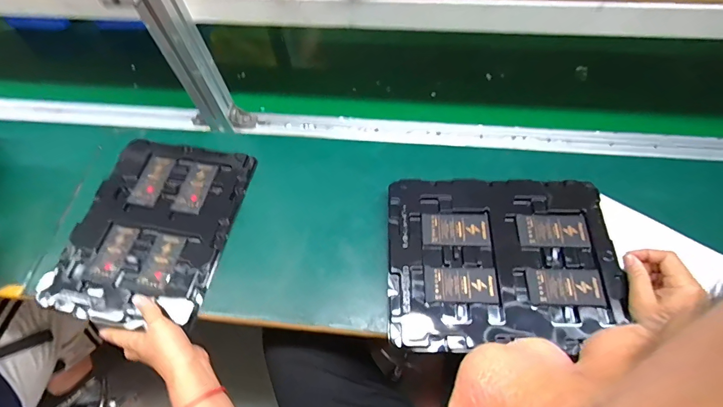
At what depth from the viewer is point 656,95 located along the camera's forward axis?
77.6 centimetres

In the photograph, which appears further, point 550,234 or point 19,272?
point 19,272

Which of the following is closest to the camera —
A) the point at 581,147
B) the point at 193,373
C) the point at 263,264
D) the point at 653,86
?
the point at 193,373

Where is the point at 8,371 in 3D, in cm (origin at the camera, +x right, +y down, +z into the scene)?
(-63.0, 30.0, 68.7)

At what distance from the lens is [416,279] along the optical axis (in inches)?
18.43

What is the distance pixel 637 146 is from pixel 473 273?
1.156 feet

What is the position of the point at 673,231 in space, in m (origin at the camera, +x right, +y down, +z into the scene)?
(0.419, 0.038, 0.518)

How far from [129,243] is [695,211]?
2.559 feet

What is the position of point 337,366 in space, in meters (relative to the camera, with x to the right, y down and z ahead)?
(-0.035, 0.236, 0.559)

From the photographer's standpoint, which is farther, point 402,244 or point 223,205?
point 223,205

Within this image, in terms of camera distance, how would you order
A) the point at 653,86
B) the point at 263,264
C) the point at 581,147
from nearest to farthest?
the point at 263,264, the point at 581,147, the point at 653,86

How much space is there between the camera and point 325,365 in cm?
55.3

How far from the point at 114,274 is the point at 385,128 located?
0.451m

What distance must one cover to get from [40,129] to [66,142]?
0.065m

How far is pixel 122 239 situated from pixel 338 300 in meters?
0.322

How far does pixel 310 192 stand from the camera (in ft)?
1.854

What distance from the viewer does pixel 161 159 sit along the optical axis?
61.0 cm

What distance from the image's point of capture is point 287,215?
55.8 cm

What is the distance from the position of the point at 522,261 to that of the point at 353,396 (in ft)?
0.986

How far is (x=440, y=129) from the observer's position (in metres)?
0.619

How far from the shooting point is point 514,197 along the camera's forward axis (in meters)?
0.515

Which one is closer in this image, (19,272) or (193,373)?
(193,373)

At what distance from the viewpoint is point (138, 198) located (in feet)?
1.895
